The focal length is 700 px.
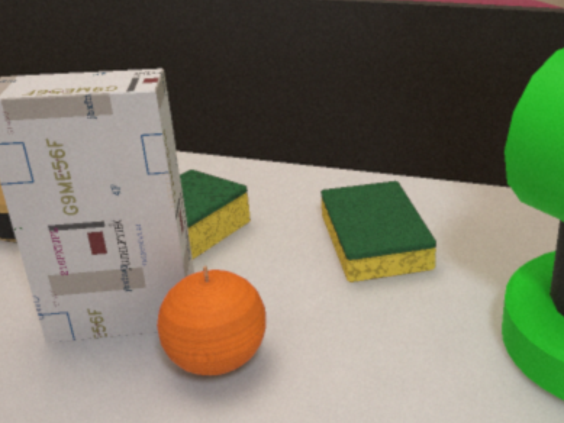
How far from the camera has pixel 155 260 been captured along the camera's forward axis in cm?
46.2

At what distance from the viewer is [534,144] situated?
1.223 feet

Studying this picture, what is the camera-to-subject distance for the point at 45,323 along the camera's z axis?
482mm

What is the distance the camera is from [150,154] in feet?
1.40

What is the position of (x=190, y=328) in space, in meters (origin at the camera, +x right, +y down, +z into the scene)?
(-0.051, 0.066, 0.415)

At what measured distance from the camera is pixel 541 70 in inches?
14.91

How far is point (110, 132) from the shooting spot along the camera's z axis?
41.9cm

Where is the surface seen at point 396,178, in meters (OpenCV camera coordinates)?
(0.110, -0.031, 0.665)

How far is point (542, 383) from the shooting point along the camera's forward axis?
1.321 feet

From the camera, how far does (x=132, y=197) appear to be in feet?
1.44

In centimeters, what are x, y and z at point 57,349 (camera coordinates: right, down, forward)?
(-14.4, 8.9, 48.4)

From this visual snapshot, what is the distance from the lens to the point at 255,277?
0.54 metres
